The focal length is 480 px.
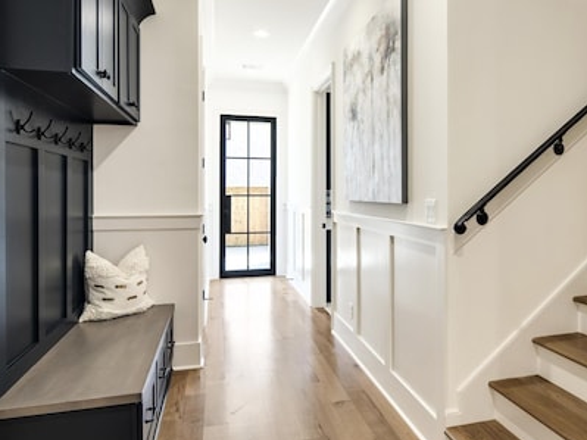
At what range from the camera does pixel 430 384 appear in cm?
225

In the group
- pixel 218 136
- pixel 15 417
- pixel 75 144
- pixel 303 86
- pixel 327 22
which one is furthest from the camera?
pixel 218 136

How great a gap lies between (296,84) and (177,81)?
2.69 metres

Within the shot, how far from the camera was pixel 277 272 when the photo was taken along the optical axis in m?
7.03

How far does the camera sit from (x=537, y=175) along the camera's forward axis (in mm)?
2101

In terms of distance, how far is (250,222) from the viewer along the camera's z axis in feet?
22.8

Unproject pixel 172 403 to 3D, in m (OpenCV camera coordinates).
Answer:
(-0.69, 1.07, 2.91)

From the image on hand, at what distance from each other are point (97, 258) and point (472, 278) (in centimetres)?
224

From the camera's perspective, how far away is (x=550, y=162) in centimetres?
210

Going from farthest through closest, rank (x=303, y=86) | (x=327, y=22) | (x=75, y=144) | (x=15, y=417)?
(x=303, y=86)
(x=327, y=22)
(x=75, y=144)
(x=15, y=417)

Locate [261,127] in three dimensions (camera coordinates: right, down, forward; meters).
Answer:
(-0.44, -1.33, 6.89)

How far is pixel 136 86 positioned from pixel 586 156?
8.75ft

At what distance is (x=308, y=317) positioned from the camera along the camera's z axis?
471 cm

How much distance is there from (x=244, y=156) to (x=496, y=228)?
16.9 feet

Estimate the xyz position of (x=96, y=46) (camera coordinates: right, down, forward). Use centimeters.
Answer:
(-86, -77, 223)

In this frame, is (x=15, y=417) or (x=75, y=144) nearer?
(x=15, y=417)

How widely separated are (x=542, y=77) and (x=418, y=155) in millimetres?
680

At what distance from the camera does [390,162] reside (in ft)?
8.66

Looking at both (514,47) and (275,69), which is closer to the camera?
(514,47)

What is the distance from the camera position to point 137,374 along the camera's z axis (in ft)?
7.17

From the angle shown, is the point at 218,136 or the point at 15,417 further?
the point at 218,136

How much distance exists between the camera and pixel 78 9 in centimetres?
193

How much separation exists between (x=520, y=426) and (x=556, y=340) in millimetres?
424
